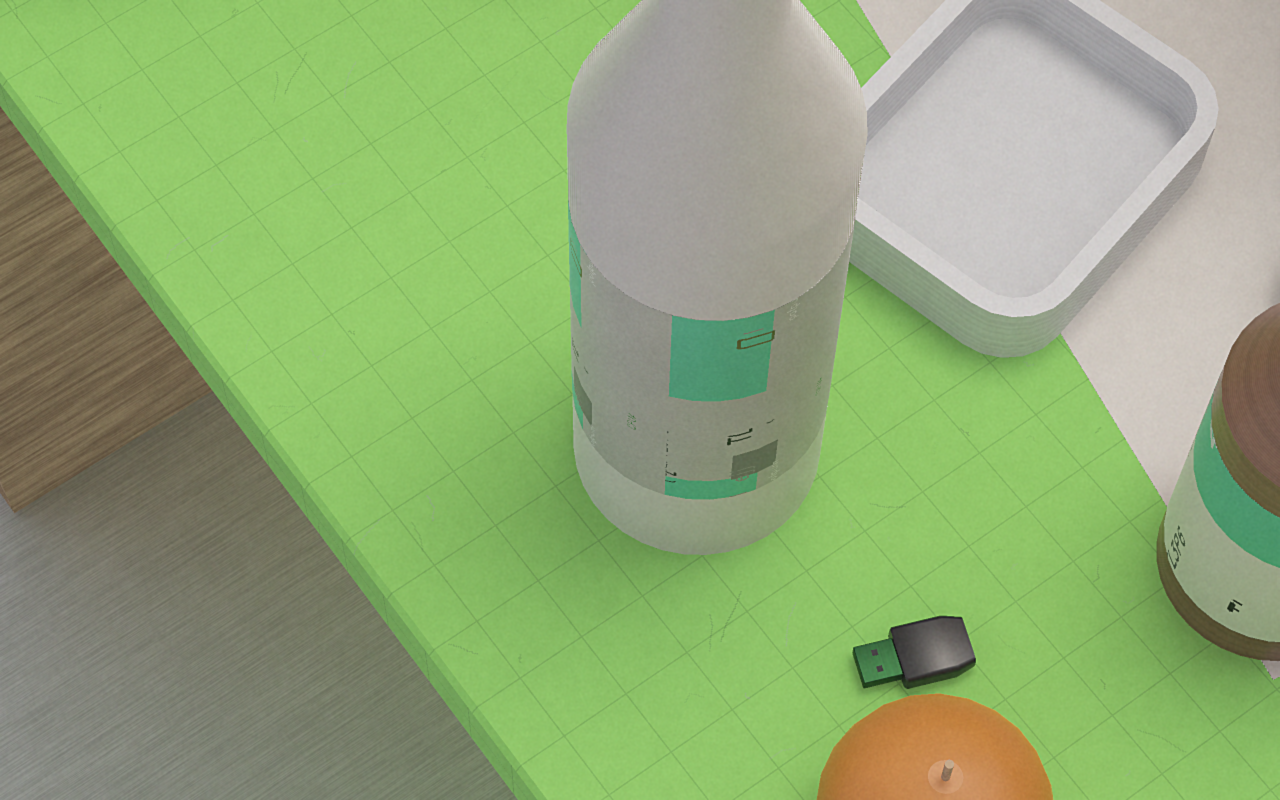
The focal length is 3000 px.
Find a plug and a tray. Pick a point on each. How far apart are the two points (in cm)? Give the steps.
Plug: pixel (917, 653), depth ≈ 88.5 cm
Tray: pixel (1022, 163), depth ≈ 96.6 cm
Gap across the image ≈ 15.6 cm
Depth gap = 96.6 − 88.5 = 8.1 cm
Straight-line distance = √(gap across the image² + depth gap²) = √(15.6² + 8.1²) = 17.6 cm
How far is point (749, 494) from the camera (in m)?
0.88
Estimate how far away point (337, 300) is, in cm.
94.5
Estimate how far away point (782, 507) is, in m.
0.90
